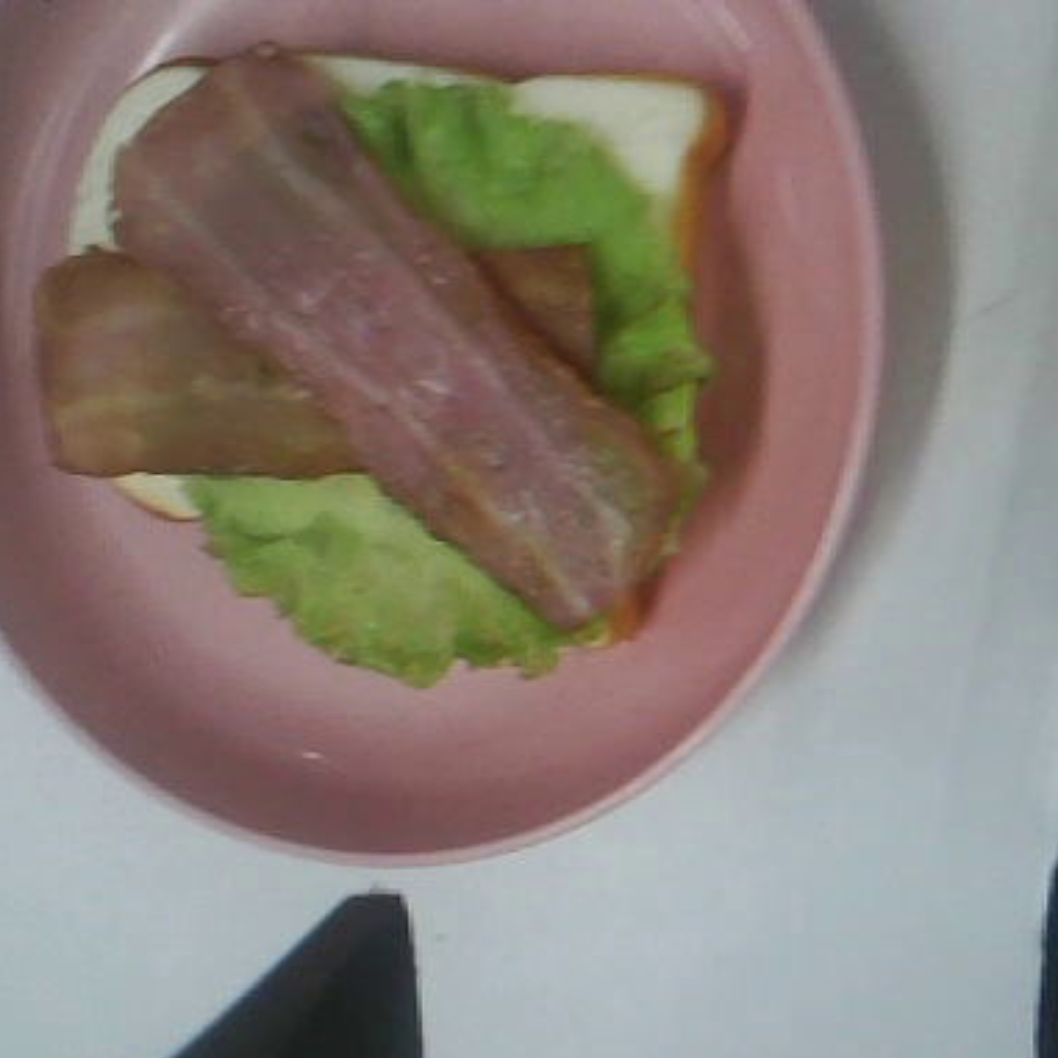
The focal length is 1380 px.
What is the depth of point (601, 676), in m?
0.297
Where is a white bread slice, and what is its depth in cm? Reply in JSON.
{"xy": [662, 126], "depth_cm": 25.9}
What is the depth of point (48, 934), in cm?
34.3
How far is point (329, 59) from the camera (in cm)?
27.2
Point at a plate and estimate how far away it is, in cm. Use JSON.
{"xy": [309, 751], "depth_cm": 30.7}
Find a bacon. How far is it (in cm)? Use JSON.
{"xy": [248, 192], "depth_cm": 26.8}
